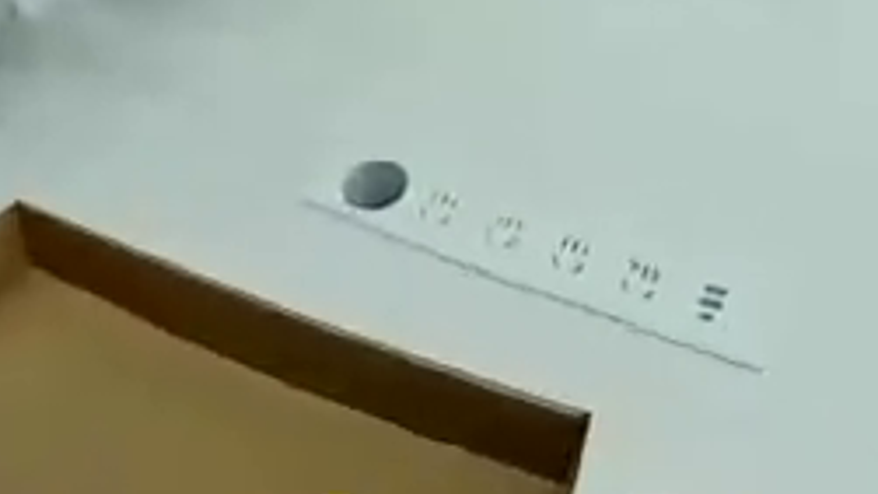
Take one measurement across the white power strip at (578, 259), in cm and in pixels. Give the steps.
True size ~ 26.6 cm
Endpoints: (334, 172), (753, 322)
Apparent size = sqrt((753 - 334)**2 + (322 - 172)**2) = 445 px
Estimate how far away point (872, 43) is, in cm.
55.7
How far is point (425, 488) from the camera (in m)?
0.269
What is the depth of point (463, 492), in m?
0.270
